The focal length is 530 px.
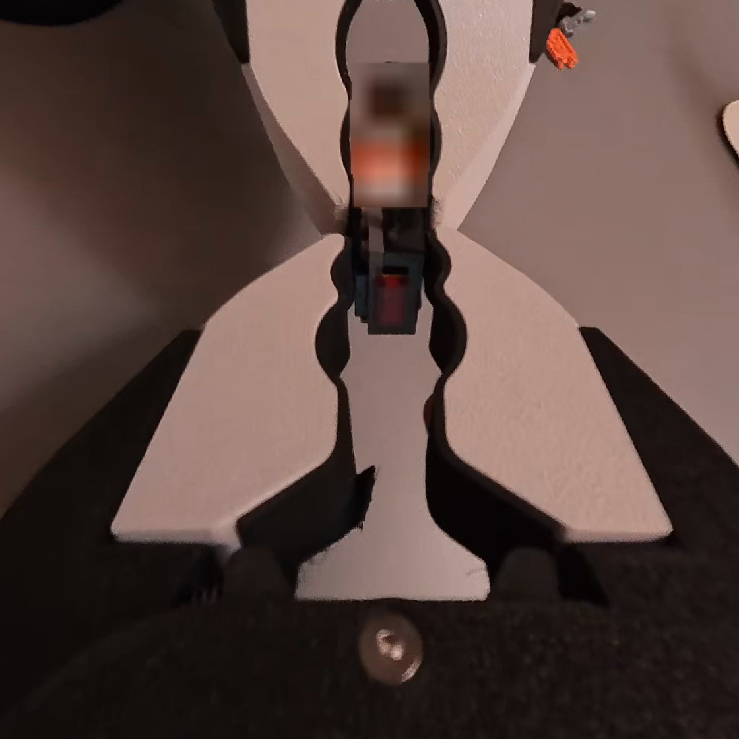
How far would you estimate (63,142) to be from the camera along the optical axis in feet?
0.73

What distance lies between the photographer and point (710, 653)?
0.06m

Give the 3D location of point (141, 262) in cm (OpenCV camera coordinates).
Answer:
(-9.3, -4.7, 21.8)

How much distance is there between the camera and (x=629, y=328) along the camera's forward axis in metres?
0.26

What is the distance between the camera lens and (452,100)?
12.0 centimetres

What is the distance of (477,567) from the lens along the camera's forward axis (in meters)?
0.22

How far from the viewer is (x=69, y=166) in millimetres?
220

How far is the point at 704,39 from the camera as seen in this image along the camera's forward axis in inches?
13.27

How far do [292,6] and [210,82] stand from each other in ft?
0.52

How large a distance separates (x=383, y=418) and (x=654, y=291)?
0.537 feet

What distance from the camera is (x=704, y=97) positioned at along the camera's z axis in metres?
0.32

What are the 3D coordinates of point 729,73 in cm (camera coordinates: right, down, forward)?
(25.7, -21.2, 33.3)

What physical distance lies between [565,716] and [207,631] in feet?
0.11

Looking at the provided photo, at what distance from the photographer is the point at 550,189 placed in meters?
0.27

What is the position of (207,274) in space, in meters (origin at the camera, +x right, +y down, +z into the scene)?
(-0.067, -0.043, 0.223)
